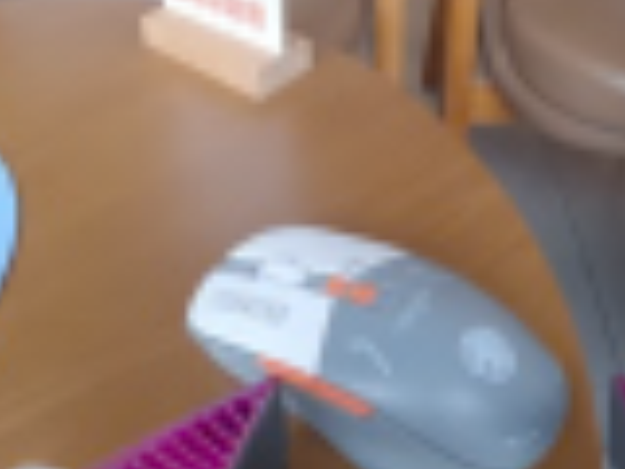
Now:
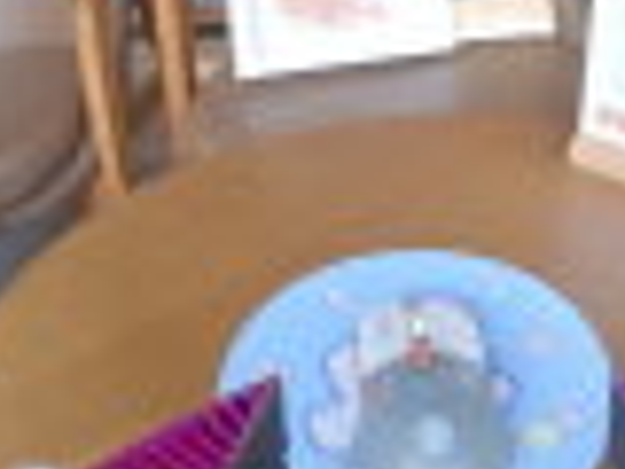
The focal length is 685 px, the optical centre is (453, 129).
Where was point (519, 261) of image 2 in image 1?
[6, 147]
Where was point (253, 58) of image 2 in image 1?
out of view
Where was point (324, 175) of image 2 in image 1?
out of view
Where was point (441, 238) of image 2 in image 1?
out of view
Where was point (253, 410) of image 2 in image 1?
on the gripper
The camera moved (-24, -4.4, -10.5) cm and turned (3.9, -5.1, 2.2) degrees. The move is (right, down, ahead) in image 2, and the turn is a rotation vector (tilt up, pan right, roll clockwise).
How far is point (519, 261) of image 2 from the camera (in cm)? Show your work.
In image 1: (6, 147)
Lens distortion: too large to triangulate
Depth by eye ~ 41.7 cm
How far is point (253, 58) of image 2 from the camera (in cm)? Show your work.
In image 1: out of view, so can't triangulate
Depth by eye ~ 80.8 cm
